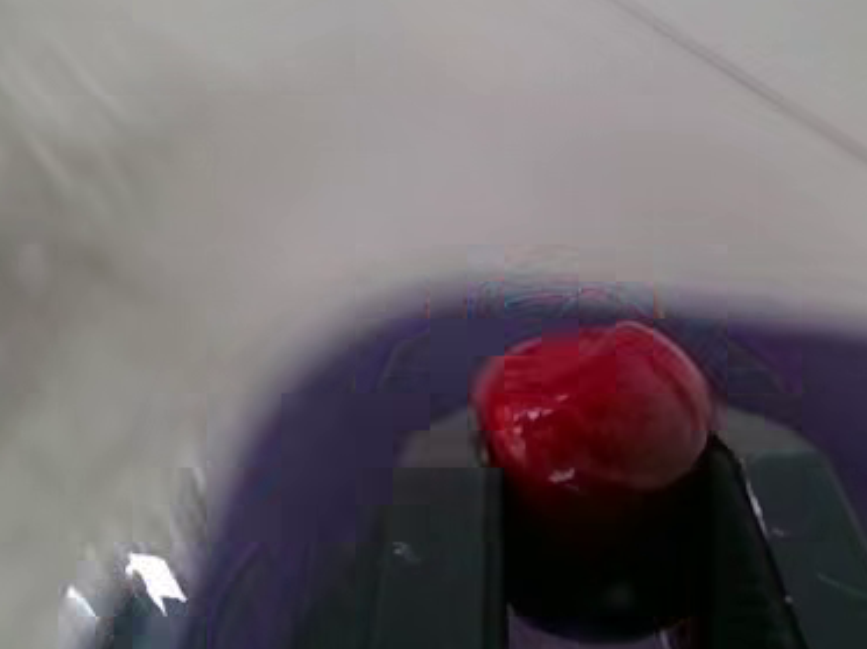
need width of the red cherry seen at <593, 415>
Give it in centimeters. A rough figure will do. About 2 centimetres
